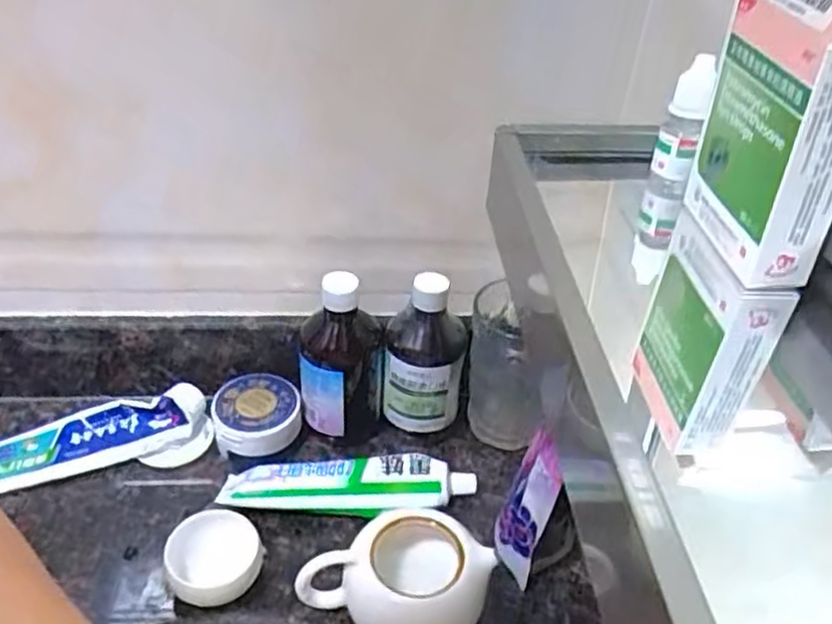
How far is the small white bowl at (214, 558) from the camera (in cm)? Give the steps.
Edges: (163, 558), (264, 558)
True size ≈ 6.7 cm
Apparent size = 264 - 163 = 101 px
Focal length ≈ 720 px
Distance from the camera = focal length * true size / apparent size = 720 * 6.7 / 101 = 47.8 cm
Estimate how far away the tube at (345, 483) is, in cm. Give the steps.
Edges: (214, 500), (476, 477)
True size ≈ 19.3 cm
Apparent size = sqrt((476 - 214)^2 + (500 - 477)^2) = 263 px
Distance from the camera = focal length * true size / apparent size = 720 * 19.3 / 263 = 52.8 cm
